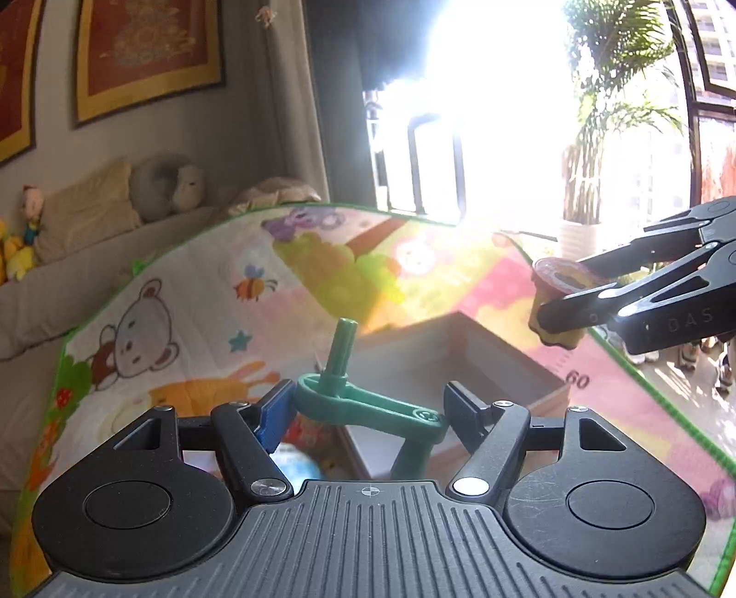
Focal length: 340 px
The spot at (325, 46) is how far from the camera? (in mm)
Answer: Around 1005 mm.
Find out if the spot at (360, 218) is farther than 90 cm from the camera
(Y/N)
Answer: N.
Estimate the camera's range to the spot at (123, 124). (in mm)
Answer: Around 1001 mm.
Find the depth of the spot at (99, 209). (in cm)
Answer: Around 95.2 cm.
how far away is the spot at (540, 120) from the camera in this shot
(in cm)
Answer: Around 172.7 cm.
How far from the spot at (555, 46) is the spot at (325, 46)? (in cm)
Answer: Around 133.5 cm.
